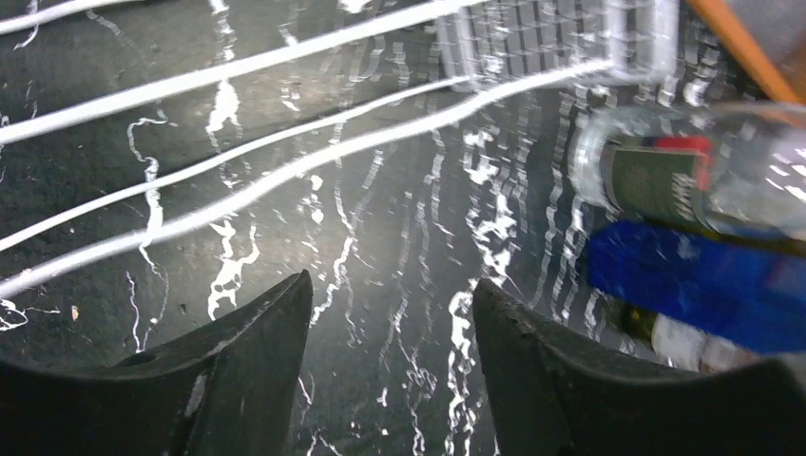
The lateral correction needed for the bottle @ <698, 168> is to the right.
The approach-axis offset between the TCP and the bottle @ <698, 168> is 0.129 metres.
